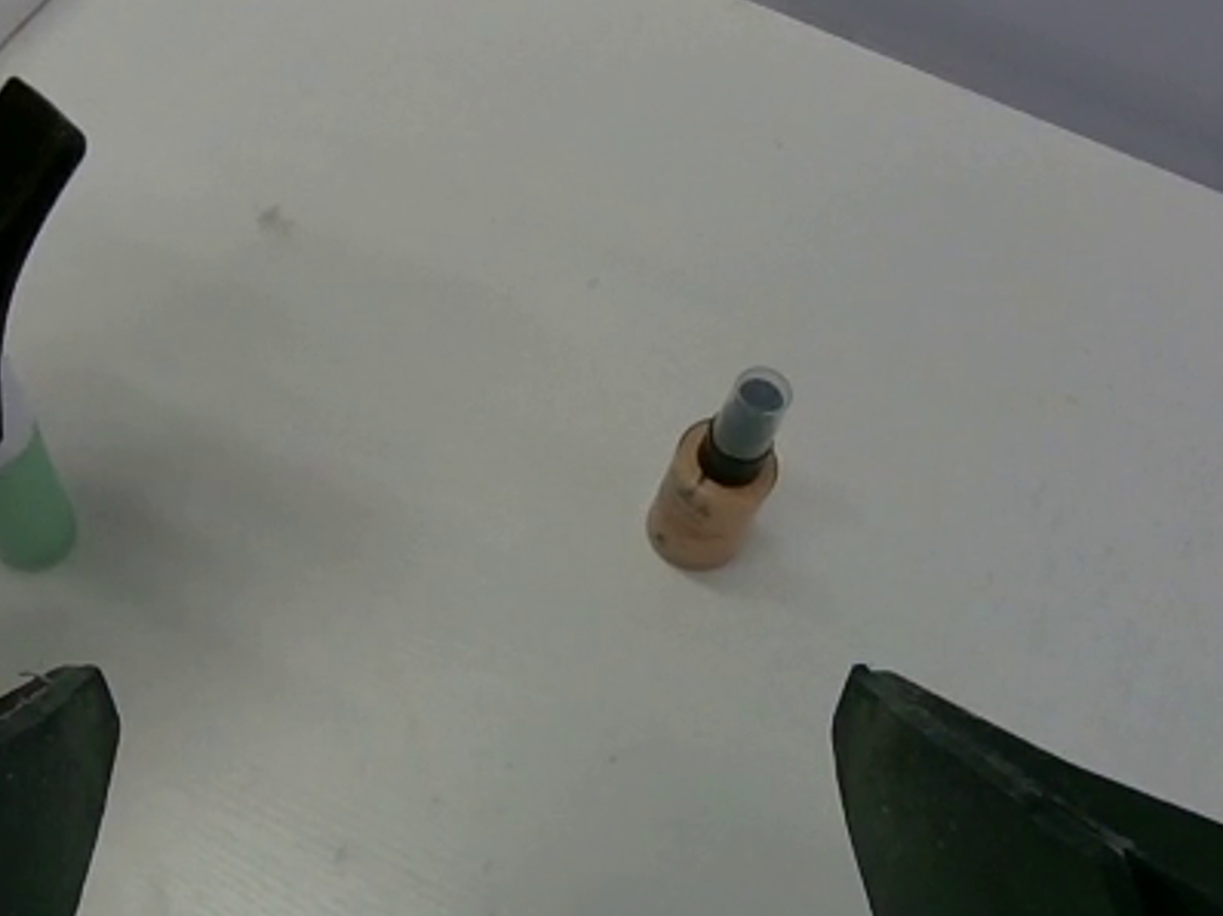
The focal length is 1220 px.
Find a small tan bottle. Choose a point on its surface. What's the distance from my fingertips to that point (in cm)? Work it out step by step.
Where the fingertips would meet: at (465, 694), depth ≈ 14.9 cm
Small tan bottle: at (717, 481), depth ≈ 41.6 cm
Forward = object depth - fingertip depth = 41.6 - 14.9 = 26.7 cm
Right of the fingertips ≈ 8.6 cm
Down from the fingertips ≈ -3.6 cm
Total distance = sqrt(forward^2 + right^2 + down^2) = sqrt(26.7^2 + 8.6^2 + (-3.6)^2) = 28.3 cm
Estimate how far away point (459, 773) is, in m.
0.41
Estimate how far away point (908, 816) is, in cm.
12.3
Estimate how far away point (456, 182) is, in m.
0.54
